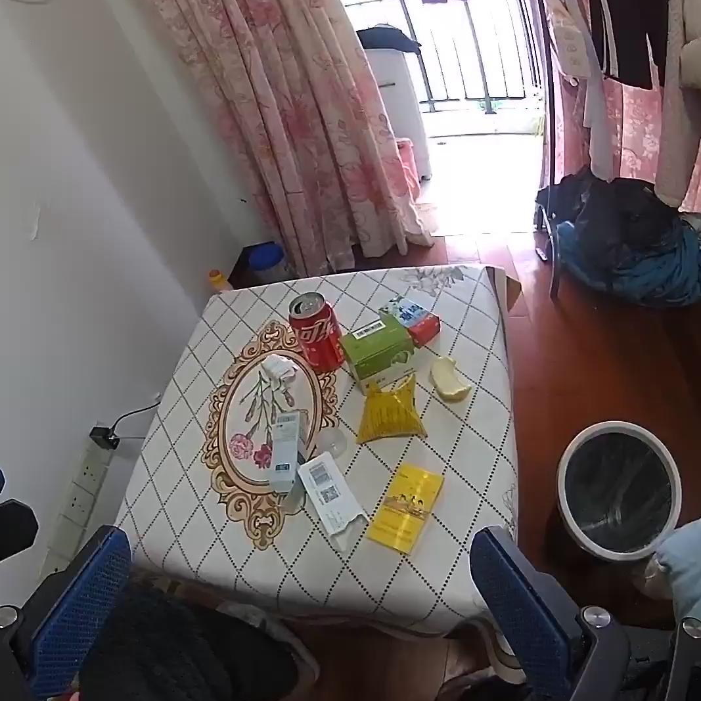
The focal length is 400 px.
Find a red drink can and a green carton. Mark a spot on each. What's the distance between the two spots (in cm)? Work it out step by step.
Red drink can: at (312, 317), depth ≈ 53.3 cm
Green carton: at (378, 350), depth ≈ 51.5 cm
Offset across the image ≈ 9.7 cm
Depth offset = 53.3 − 51.5 = 1.8 cm
Total distance = √(offset across the image² + depth offset²) = √(9.7² + 1.8²) = 9.9 cm
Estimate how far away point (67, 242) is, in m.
0.840
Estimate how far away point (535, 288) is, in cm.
114.2
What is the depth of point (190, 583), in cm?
52.1
